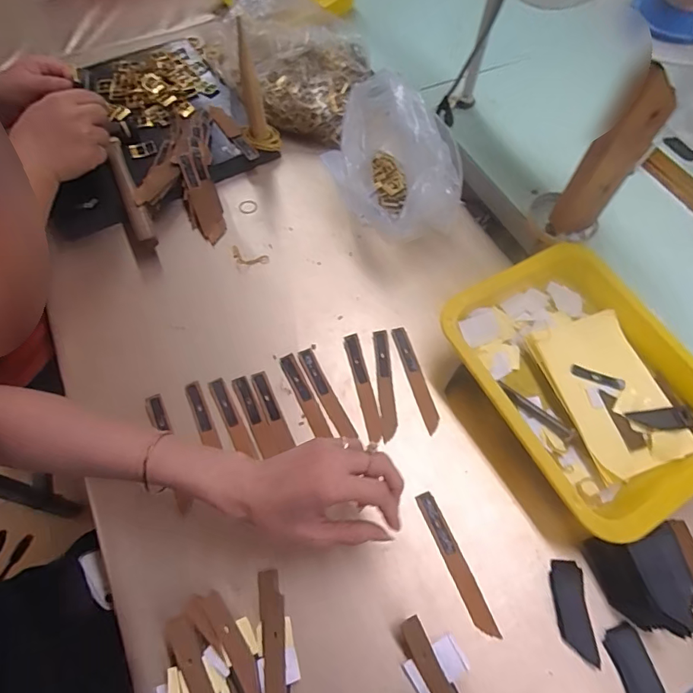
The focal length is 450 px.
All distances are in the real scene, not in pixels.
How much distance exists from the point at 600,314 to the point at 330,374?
0.964ft

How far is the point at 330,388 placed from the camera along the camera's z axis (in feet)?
1.558

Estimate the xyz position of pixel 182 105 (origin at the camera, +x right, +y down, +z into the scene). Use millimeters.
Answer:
(-230, -337, 637)

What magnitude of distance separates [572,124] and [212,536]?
2.445 feet

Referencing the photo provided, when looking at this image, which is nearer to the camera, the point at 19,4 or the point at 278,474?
the point at 278,474

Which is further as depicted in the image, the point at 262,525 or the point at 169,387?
the point at 169,387

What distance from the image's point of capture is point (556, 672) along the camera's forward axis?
0.367m

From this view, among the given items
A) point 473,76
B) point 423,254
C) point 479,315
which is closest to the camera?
point 479,315

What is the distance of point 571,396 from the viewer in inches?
17.63

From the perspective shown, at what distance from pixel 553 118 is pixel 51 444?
2.501 feet

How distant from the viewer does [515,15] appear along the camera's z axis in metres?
0.542

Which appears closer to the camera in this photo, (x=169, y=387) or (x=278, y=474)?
(x=278, y=474)

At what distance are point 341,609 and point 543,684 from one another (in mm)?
170

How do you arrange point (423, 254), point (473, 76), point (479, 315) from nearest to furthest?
point (479, 315), point (423, 254), point (473, 76)

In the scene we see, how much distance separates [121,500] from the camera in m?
0.412

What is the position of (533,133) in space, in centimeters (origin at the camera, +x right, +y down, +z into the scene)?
(28.9, -33.0, 70.3)

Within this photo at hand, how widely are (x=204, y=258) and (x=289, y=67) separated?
30.0 cm

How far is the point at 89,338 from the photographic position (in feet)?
1.653

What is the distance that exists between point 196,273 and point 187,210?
3.86 inches

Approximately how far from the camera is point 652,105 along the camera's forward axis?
39.7cm

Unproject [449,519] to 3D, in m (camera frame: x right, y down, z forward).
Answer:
(0.094, 0.159, 0.417)

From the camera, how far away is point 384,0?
947 mm

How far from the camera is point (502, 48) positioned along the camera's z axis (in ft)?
1.908
